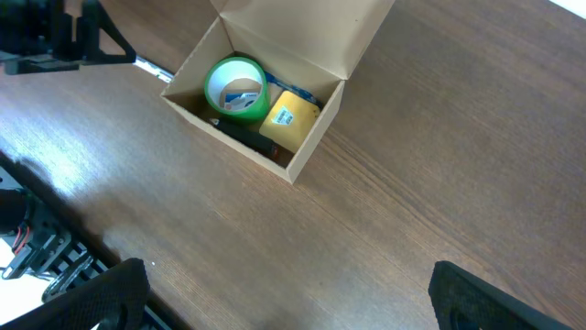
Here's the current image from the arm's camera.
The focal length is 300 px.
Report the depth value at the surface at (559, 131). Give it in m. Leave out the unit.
0.433
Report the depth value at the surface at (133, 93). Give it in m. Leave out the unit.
0.490
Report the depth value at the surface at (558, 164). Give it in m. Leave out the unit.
0.423
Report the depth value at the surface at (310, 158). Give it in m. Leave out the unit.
0.448
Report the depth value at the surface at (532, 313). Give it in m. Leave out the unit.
0.062
